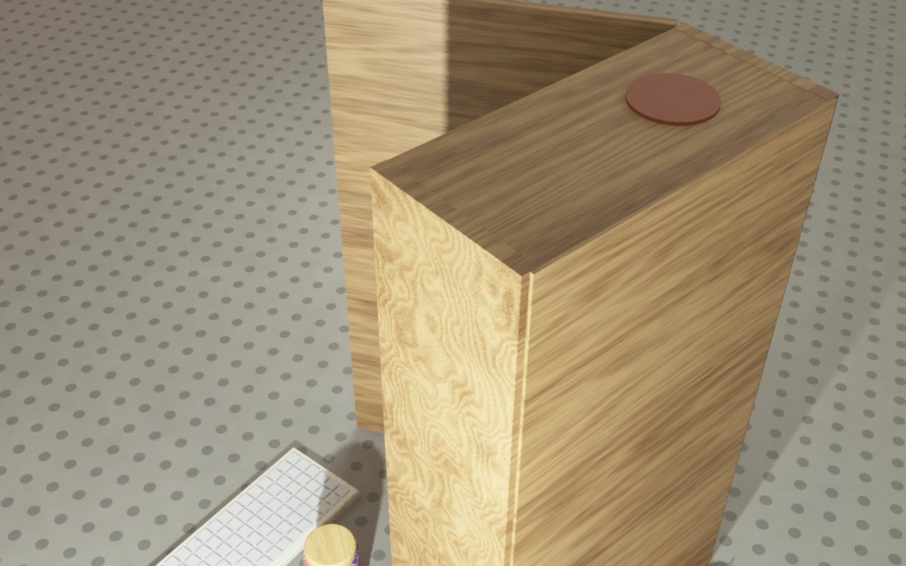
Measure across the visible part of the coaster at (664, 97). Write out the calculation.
Real span ≈ 8.4 cm
Opposite edges: (626, 93), (720, 105)
Apparent span = sqrt((720 - 626)^2 + (105 - 93)^2) = 95 px
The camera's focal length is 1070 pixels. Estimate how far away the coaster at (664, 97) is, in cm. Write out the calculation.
Depth = focal length * real span / apparent span = 1070 * 8.4 / 95 = 94.6 cm
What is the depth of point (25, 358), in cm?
172.4
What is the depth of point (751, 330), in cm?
111.4
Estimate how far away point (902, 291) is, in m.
1.86
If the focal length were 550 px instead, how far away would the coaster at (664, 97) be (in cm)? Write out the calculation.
Depth = focal length * real span / apparent span = 550 * 8.4 / 95 = 48.6 cm
